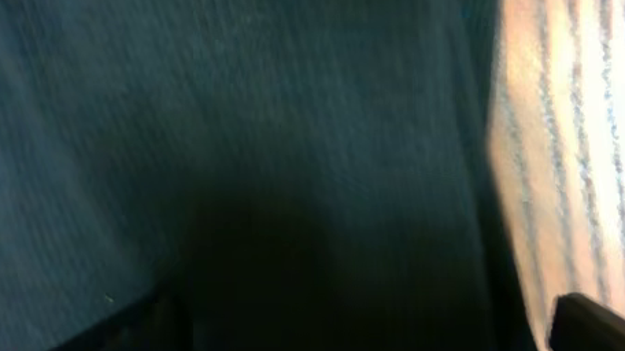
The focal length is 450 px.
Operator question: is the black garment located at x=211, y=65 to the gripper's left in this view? yep
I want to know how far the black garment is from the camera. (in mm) around 91 mm
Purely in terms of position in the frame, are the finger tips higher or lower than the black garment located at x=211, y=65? lower
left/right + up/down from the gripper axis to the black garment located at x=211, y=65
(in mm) 31 mm to the left, 50 mm up
